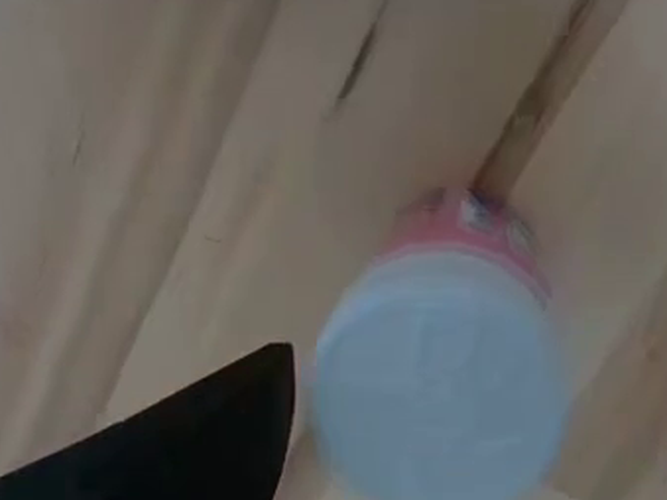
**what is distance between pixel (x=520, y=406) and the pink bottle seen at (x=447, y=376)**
1.1 cm.

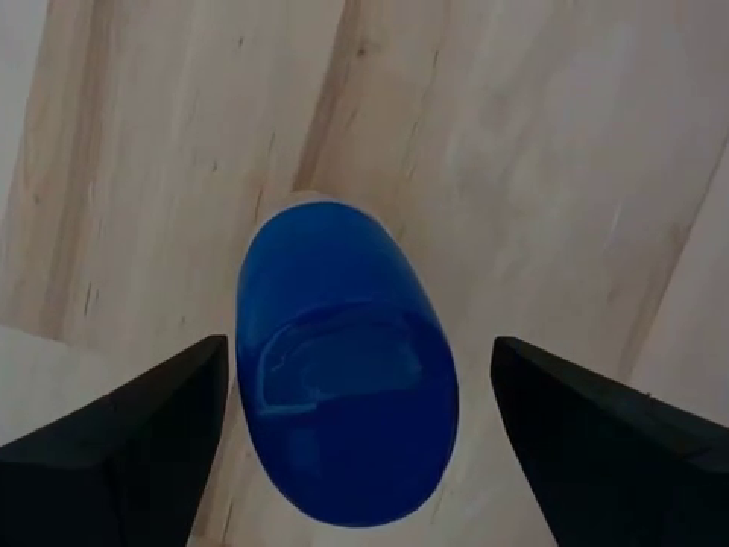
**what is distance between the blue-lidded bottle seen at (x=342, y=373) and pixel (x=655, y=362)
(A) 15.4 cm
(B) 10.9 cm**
A

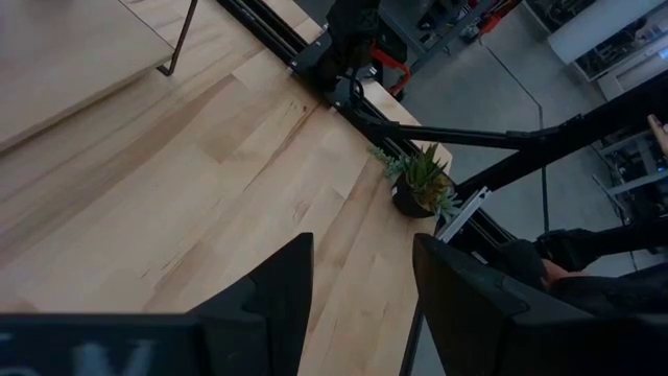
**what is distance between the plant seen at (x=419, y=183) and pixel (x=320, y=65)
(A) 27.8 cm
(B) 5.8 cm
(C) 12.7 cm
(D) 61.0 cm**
A

